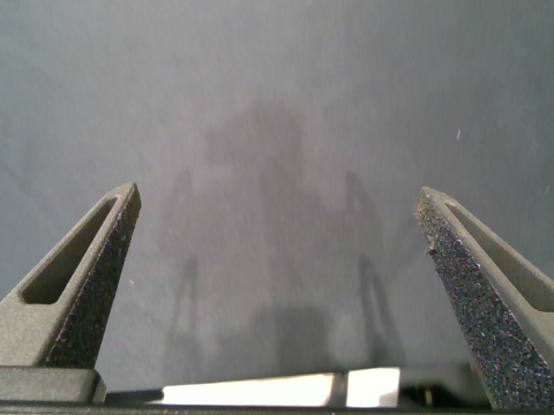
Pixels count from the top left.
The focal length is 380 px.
(1) Is the point at (113, 243) more in the foreground than the point at (64, 307)? (Y/N)
Solution: N
(2) The point at (414, 326) — depth in millimeters?
Solution: ~210 mm
(3) Depth of the point at (330, 175) from the viewer in millimeters?
Solution: ~231 mm
(4) How far off is the point at (414, 326) from the point at (514, 397) in millimeters?
Solution: ~130 mm
